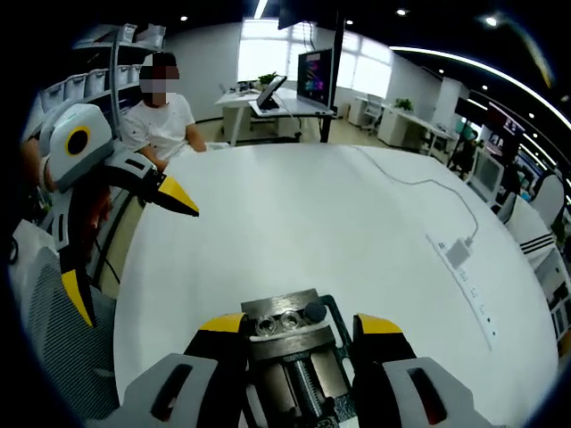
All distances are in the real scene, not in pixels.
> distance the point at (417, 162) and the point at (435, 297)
Roughly 64.5 cm in a straight line.
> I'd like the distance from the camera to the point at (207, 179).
Maybe 39.6 cm.
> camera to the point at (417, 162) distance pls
That's 65.1 cm.
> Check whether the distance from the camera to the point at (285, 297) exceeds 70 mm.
yes
